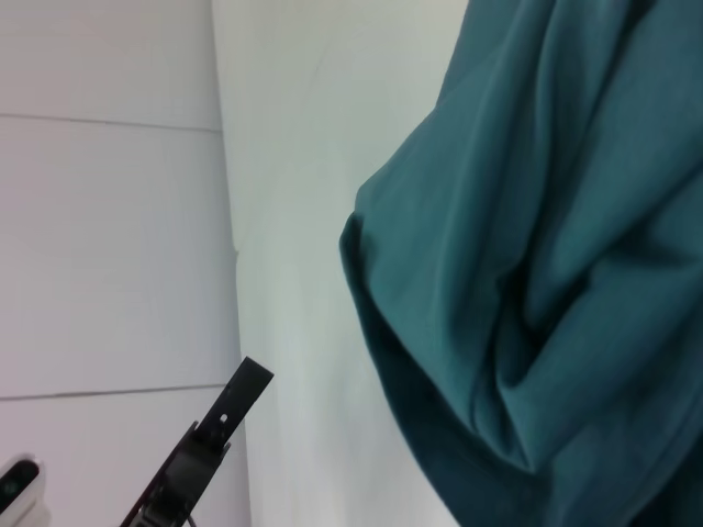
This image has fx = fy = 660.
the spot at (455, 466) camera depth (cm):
21.1
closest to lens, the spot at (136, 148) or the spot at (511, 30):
spot at (511, 30)
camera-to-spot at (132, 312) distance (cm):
90.1
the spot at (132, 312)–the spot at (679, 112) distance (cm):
85.4
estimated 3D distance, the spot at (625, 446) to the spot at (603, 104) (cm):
8.4
